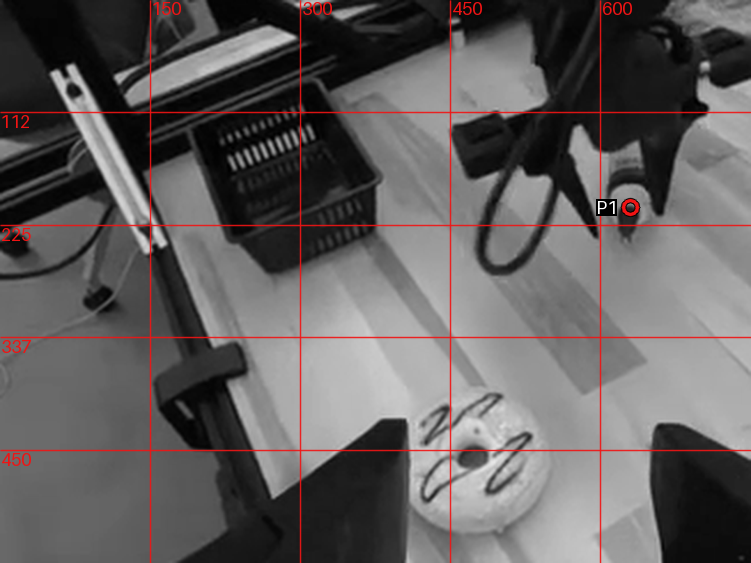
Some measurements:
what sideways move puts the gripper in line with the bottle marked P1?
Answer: right by 3.9 inches
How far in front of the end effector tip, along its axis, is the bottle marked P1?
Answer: 15.6 inches
